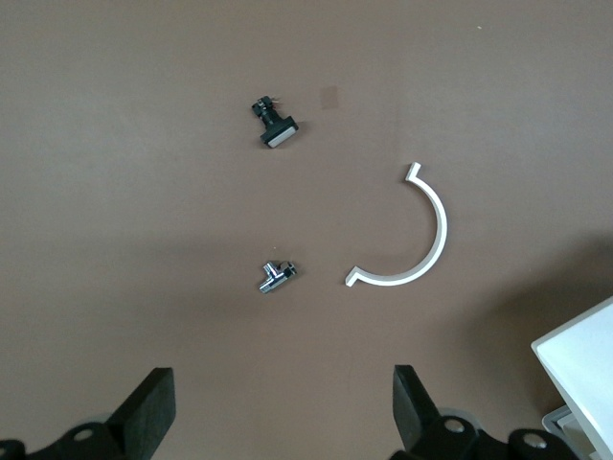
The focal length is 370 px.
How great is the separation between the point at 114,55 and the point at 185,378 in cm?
49.0

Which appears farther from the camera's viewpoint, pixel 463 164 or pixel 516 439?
pixel 463 164

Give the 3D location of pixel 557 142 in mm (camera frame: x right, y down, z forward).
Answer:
(335, -124, 496)

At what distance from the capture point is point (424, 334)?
548 mm

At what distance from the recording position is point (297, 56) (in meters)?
0.502

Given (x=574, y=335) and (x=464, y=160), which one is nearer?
(x=574, y=335)

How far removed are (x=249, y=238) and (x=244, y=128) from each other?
155 millimetres

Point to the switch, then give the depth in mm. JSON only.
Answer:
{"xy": [275, 126], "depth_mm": 489}

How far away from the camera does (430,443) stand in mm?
98

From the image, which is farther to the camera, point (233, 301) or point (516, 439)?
point (233, 301)

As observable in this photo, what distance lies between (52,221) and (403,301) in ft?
1.779

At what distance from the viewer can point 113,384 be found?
59.3 centimetres

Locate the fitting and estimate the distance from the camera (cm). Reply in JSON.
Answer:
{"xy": [277, 276], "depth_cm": 53.2}

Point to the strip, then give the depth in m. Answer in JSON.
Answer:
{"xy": [441, 229], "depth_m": 0.509}

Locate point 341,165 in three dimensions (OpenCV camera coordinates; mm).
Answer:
(45, -96, 520)

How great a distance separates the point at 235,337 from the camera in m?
0.568

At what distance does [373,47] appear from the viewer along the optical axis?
1.621ft

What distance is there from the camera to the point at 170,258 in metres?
0.556

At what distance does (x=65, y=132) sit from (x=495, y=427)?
2.561 ft

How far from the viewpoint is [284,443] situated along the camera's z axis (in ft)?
1.933
